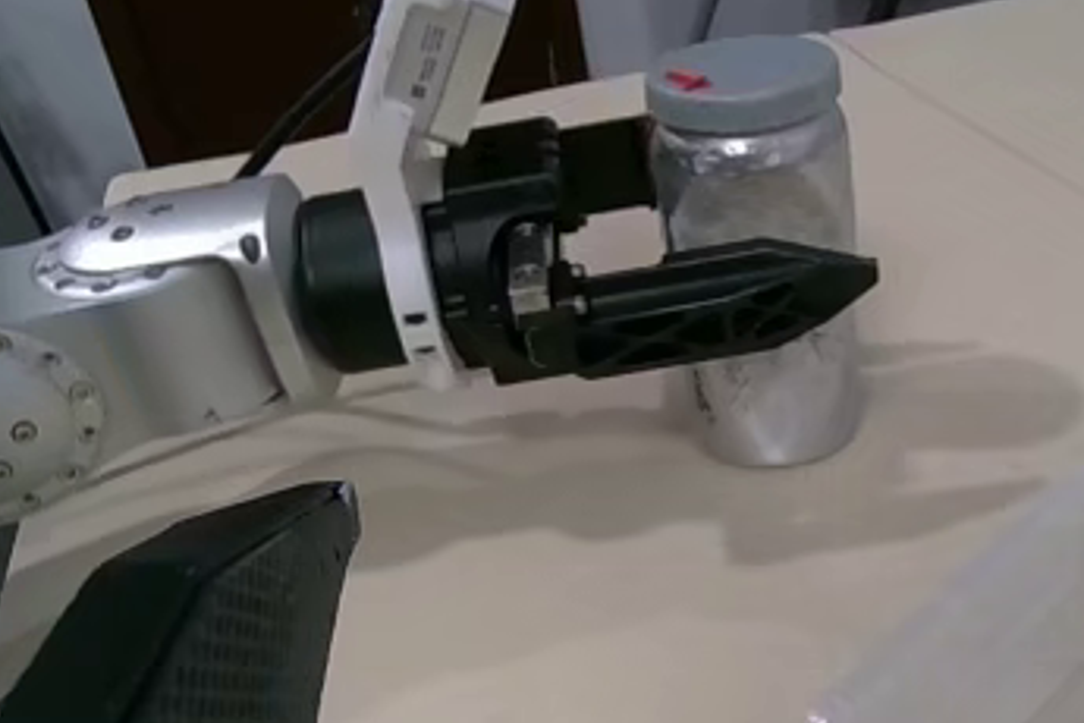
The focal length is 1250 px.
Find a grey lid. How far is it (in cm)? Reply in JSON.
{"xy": [721, 86], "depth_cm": 31.7}
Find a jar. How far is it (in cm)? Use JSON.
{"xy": [749, 149], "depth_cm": 31.5}
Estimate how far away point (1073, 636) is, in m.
0.30
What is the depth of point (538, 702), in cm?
31.0
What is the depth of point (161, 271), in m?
0.30
